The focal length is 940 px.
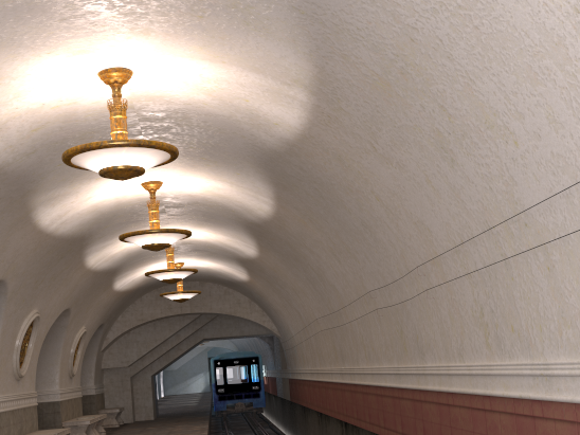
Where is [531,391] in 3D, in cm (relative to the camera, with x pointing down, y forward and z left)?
(121, 649, -168)

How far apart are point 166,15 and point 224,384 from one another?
32819 millimetres

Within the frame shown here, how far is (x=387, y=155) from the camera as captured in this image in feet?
25.6

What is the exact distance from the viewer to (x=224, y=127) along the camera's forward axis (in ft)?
32.5

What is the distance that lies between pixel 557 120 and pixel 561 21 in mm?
717

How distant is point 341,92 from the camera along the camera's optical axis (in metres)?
7.37

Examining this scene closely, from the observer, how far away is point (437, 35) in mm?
5492

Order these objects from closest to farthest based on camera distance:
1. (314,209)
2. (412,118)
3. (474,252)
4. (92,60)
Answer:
(412,118) < (474,252) < (92,60) < (314,209)

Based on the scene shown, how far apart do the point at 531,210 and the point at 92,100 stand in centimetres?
471

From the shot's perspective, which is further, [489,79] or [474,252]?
[474,252]

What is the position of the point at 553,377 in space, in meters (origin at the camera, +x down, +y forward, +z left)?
(1.04, 6.08, -1.71)

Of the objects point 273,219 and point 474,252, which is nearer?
point 474,252

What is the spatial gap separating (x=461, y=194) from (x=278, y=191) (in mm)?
5120

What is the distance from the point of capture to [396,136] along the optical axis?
730cm

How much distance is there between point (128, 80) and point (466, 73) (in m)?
3.92

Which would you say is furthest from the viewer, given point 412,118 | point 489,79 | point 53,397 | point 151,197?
point 53,397

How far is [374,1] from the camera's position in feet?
18.6

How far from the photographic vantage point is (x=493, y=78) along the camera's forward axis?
5335 mm

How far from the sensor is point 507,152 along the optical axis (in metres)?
5.78

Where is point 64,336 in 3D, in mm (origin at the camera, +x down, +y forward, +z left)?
(2548, 19961, 4865)

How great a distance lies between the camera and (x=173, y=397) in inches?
2214

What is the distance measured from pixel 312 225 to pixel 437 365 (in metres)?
3.68

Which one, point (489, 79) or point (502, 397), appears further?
point (502, 397)
